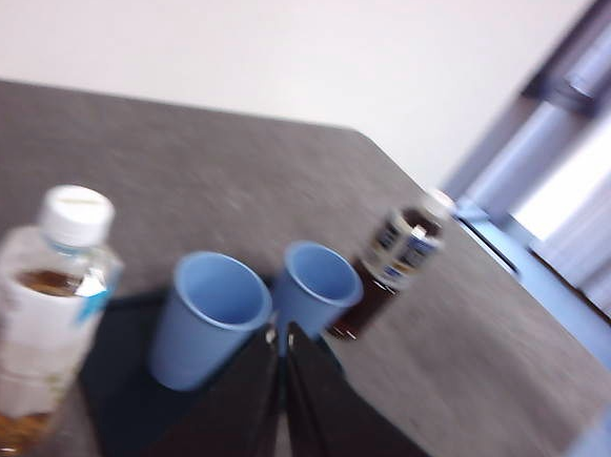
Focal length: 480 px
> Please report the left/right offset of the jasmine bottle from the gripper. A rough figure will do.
13 cm left to line up with the jasmine bottle.
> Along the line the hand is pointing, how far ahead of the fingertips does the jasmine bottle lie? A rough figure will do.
Estimated 12 cm.
